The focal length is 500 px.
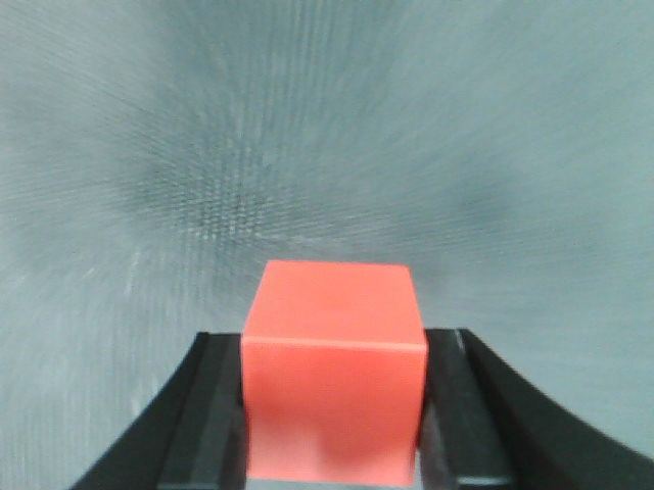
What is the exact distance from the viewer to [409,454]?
0.326 ft

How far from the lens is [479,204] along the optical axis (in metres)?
0.14

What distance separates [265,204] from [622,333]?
11.0 cm

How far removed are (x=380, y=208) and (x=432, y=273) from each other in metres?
0.03

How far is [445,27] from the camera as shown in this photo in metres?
0.13

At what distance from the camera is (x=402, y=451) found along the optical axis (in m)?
0.10

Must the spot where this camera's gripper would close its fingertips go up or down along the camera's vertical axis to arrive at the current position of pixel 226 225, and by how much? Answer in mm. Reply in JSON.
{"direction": "up", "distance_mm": 31}

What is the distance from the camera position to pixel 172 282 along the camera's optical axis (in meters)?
0.15

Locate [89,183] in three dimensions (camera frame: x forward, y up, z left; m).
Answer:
(0.143, 0.013, 0.067)

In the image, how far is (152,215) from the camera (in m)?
0.14

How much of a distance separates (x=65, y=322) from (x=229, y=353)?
7.7 centimetres

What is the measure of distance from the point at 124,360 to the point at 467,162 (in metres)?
0.12

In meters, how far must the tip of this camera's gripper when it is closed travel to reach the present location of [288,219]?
0.04

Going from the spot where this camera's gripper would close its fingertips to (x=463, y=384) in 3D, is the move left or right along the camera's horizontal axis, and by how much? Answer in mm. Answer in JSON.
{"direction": "right", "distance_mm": 25}

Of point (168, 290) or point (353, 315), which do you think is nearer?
point (353, 315)

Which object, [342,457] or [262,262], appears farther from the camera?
[262,262]

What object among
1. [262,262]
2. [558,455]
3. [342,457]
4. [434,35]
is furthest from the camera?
[262,262]

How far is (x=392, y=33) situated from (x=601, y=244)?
0.267 feet

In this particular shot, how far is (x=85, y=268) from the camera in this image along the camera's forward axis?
0.493 feet

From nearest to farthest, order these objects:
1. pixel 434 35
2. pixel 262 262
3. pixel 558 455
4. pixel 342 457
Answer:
pixel 558 455 < pixel 342 457 < pixel 434 35 < pixel 262 262

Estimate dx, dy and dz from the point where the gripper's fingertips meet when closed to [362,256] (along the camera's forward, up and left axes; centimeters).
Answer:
(2.6, 2.2, -1.0)

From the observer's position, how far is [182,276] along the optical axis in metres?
0.15

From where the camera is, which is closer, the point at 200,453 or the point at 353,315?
the point at 200,453

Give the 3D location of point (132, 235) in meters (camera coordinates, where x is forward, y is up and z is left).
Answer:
(0.147, -0.002, 0.056)

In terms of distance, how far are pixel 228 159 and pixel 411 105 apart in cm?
5.1

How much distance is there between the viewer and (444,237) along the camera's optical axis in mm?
143

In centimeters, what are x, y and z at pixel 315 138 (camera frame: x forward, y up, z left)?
(13.7, 2.4, 0.3)
